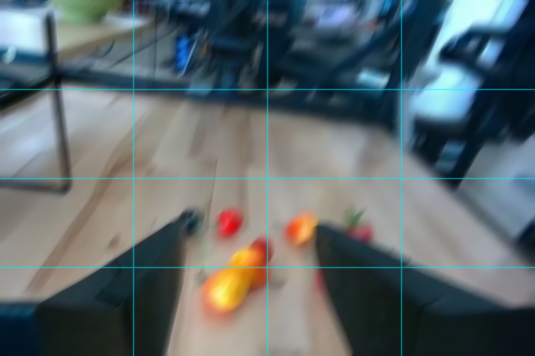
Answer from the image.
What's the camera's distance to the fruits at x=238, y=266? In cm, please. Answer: 27.1
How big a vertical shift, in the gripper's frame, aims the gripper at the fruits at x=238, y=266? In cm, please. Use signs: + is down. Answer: 10.6
